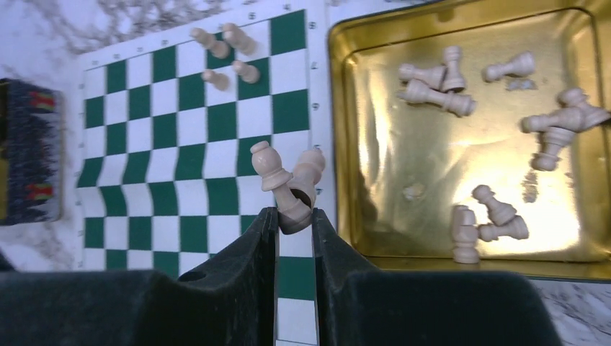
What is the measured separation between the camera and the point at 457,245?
0.22 m

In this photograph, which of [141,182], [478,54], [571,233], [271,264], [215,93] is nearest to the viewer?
[271,264]

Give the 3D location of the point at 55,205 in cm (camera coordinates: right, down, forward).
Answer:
(-31.4, 3.8, 38.6)

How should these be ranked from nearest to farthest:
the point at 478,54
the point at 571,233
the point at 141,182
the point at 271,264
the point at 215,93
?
the point at 271,264
the point at 571,233
the point at 478,54
the point at 215,93
the point at 141,182

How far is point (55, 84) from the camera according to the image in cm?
40.8

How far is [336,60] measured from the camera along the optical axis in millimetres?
227

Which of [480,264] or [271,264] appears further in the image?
[480,264]

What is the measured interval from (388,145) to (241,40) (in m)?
0.16

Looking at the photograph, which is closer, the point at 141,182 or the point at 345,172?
the point at 345,172

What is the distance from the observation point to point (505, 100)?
0.721 feet

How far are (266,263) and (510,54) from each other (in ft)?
0.76

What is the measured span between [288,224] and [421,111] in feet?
0.52

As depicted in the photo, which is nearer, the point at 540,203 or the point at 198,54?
the point at 540,203

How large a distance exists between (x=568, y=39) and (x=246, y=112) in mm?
252

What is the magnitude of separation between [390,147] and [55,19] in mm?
477

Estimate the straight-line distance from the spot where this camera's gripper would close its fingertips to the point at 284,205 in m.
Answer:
0.01

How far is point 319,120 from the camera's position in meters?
0.27

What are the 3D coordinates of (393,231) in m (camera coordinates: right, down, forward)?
(0.067, 0.044, 0.244)

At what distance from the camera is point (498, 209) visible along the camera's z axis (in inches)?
8.18

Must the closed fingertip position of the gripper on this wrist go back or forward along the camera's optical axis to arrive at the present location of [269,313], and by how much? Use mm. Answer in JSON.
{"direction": "back", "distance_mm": 57}

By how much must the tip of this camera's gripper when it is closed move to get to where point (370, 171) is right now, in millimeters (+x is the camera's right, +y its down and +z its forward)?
(56, -21, 103)

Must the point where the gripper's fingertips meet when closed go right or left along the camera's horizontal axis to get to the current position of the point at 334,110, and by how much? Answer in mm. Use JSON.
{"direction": "right", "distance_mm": 24}

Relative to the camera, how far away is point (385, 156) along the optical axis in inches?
9.79

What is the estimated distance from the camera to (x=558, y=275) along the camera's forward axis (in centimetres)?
18.9

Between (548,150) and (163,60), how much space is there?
14.19 inches

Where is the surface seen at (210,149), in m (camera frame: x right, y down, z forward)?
(-0.097, -0.025, 0.312)

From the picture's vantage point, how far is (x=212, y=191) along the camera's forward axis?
0.31 metres
